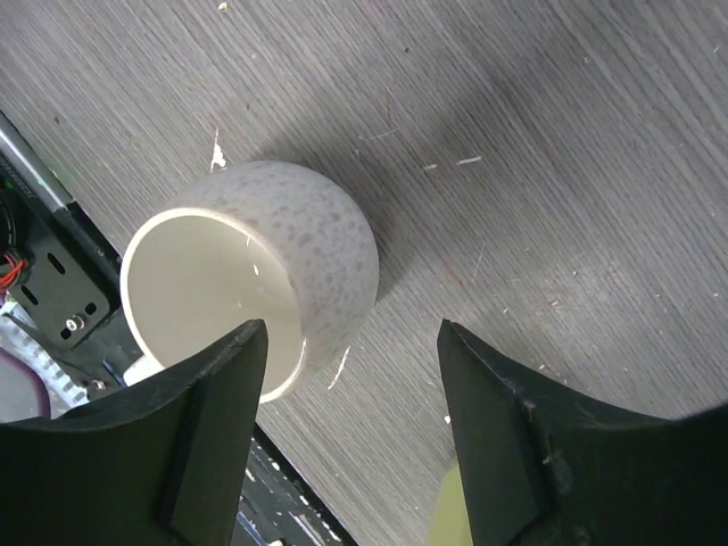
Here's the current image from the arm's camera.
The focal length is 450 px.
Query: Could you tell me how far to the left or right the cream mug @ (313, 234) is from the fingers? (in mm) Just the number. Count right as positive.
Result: -13
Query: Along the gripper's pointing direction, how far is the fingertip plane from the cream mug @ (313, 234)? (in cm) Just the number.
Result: 3.0
